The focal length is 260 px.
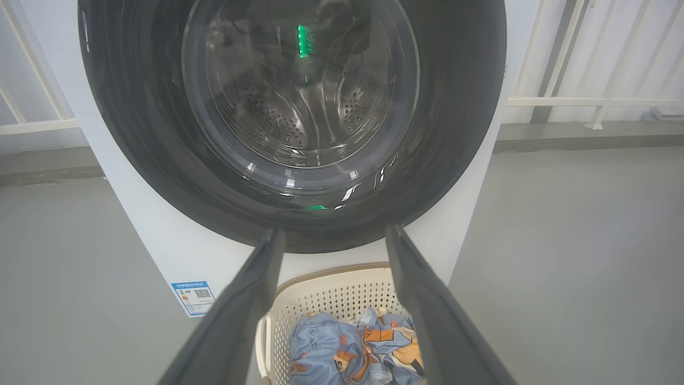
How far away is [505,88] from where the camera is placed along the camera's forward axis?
14.39 inches

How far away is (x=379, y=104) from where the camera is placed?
0.384 metres

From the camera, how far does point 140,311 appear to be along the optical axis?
0.596 m

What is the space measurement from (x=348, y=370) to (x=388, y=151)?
0.359 metres

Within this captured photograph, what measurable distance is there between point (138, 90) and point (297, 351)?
440mm

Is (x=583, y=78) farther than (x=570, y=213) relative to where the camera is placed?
Yes

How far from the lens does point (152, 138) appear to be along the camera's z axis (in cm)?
32.0

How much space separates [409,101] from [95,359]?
75.7 centimetres

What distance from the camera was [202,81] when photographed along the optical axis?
13.09 inches

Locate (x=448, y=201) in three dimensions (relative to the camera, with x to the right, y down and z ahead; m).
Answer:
(0.185, -0.008, 0.466)

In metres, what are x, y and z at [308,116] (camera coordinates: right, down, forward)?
(-0.052, -0.135, 0.398)

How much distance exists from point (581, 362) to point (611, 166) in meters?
1.173

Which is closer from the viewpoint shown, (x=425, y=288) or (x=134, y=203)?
(x=425, y=288)

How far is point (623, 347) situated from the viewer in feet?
1.643

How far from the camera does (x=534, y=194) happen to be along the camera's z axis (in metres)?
0.987

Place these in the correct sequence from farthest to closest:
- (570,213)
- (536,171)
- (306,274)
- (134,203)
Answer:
(536,171) > (570,213) > (306,274) > (134,203)

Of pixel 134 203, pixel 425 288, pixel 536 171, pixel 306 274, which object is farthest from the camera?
pixel 536 171

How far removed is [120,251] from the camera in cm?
76.8

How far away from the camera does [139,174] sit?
1.195ft

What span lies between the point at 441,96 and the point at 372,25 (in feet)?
0.397

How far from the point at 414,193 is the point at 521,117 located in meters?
1.542

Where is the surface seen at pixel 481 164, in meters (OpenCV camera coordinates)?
(0.228, -0.068, 0.432)

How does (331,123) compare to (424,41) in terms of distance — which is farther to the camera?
(331,123)
